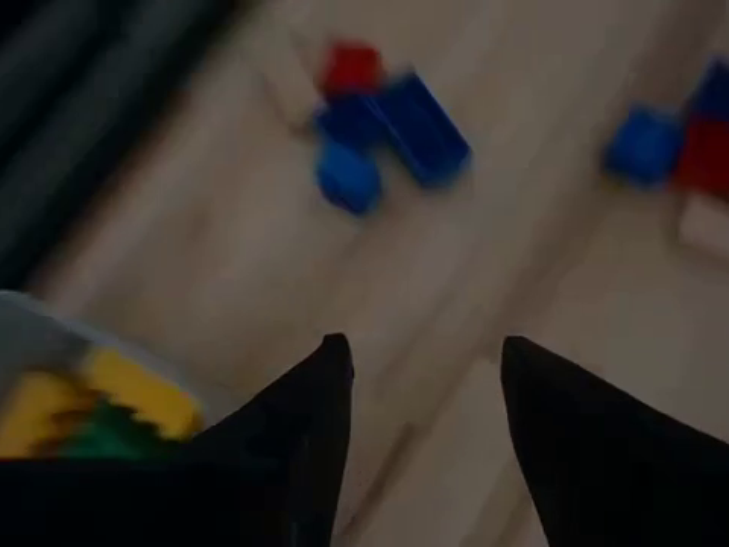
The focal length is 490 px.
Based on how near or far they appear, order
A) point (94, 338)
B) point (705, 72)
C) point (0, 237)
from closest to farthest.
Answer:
point (94, 338) < point (705, 72) < point (0, 237)

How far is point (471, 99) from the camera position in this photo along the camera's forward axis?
0.305 metres

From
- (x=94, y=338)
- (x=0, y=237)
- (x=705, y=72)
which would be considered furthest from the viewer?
(x=0, y=237)

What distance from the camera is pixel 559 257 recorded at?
0.273 metres

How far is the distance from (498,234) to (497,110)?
8.1 cm

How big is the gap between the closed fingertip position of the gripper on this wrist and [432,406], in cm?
16.5

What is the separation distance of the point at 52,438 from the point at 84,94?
1431mm

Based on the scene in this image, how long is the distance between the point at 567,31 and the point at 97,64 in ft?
4.884

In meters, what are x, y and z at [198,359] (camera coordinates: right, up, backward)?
(-0.096, -0.050, -0.288)

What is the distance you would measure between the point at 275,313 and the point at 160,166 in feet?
0.415

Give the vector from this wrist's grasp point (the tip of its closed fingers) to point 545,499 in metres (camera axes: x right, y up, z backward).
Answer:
(0.016, -0.019, 0.025)

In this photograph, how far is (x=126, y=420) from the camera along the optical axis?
0.818 feet

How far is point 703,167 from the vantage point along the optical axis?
0.252m

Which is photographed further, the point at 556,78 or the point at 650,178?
the point at 556,78

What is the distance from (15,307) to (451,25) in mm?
294

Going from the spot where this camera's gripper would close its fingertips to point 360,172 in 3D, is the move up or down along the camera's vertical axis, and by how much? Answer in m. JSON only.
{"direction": "up", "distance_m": 0.075}

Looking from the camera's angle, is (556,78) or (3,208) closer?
(556,78)

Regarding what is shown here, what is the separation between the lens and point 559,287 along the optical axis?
0.883ft

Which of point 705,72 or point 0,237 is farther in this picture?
point 0,237

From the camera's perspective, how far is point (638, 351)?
25.5 cm

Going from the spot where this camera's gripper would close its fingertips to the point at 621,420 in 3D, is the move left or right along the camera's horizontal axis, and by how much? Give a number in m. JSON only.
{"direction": "right", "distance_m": 0.020}

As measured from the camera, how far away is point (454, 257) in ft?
0.924

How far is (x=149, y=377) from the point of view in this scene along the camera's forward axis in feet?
0.811

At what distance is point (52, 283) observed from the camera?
31.2 centimetres

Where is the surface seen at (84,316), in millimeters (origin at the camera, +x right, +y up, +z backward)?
(-169, -26, -304)

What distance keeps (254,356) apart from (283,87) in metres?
0.166

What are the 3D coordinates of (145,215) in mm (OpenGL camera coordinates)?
(-137, 37, -315)
